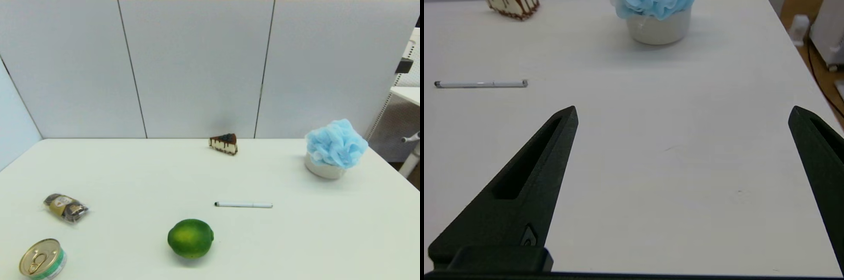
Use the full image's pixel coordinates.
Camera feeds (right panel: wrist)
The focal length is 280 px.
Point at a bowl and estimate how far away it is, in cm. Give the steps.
Location: (658, 30)
Edges: (628, 32), (689, 25)
Apparent size = √((689 - 628)² + (32 - 25)²) = 61 px
Actual size ≈ 10.0 cm
Distance from the camera = focal length × actual size / apparent size = 280 × 10.0 / 61 = 45.9 cm
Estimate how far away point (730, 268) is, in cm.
23.1
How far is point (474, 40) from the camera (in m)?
0.504
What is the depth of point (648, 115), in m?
0.358
